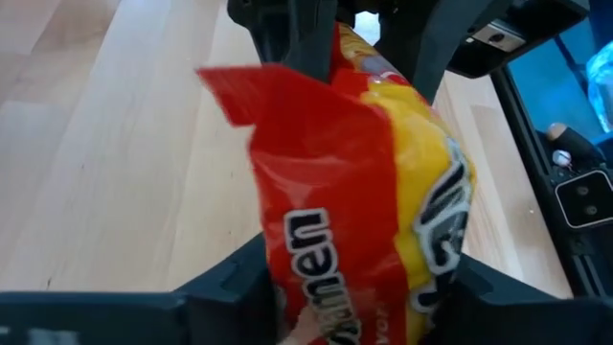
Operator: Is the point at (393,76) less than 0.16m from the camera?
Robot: Yes.
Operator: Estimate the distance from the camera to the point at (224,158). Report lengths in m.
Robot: 0.252m.
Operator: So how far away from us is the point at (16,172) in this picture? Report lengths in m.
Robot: 0.212m.
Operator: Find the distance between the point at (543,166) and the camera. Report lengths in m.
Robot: 0.320m.
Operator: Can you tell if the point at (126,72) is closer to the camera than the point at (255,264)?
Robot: No.
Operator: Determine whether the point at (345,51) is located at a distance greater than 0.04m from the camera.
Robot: Yes.
